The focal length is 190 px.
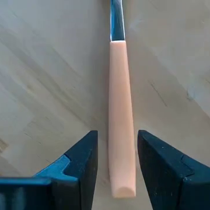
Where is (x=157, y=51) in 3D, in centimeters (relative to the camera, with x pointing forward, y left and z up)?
(12.8, -3.5, 3.6)

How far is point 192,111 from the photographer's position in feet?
0.453

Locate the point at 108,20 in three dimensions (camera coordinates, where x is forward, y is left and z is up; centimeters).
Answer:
(12.4, -0.2, 5.5)

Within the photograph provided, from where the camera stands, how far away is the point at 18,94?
0.135 meters

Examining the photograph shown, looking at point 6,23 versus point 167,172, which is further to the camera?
point 6,23

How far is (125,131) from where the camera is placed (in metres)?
0.129

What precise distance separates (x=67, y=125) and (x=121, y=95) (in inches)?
1.87

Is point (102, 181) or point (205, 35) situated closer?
point (205, 35)

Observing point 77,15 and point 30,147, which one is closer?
point 77,15

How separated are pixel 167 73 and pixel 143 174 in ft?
0.235

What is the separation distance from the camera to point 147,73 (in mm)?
132

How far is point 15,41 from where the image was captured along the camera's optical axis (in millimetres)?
127

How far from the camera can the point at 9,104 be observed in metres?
0.137

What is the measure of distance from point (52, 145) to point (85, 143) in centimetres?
6.8

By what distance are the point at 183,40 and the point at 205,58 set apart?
2.0 cm

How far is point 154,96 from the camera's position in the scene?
0.445ft

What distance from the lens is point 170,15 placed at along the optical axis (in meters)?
0.123

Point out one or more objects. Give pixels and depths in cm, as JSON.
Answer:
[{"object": "fork", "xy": [120, 111], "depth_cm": 12.7}]
